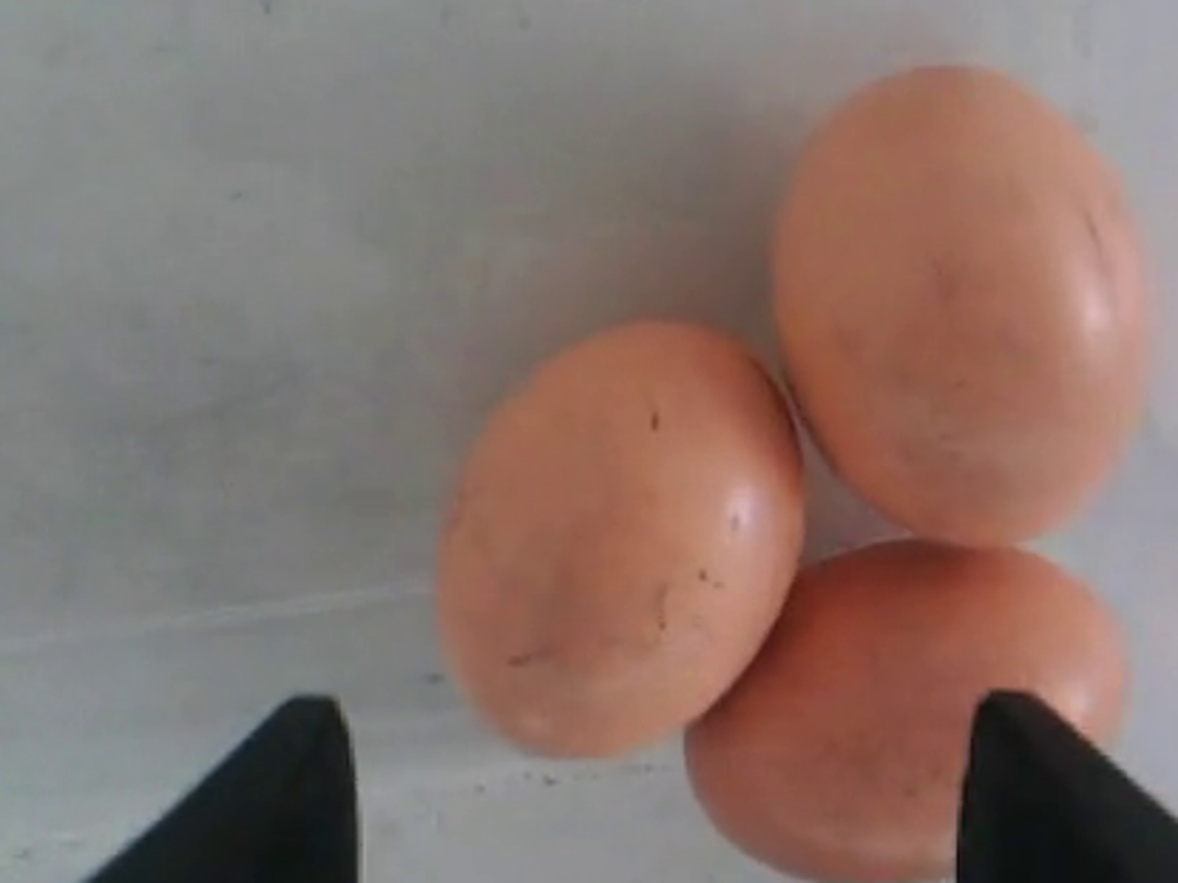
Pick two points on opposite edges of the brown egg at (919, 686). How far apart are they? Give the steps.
True span ~ 5.3 cm
Edges: (732, 842), (1060, 570)
Span in pixels = sqrt((1060 - 732)**2 + (842 - 570)**2) = 426 px
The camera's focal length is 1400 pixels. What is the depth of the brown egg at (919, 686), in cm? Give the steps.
Distance = focal length * true span / span in pixels = 1400 * 5.3 / 426 = 17.4 cm
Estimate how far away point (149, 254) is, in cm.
18.3
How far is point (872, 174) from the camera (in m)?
0.15
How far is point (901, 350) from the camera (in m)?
0.15
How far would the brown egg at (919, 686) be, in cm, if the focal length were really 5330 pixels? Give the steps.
Distance = focal length * true span / span in pixels = 5330 * 5.3 / 426 = 66.3 cm
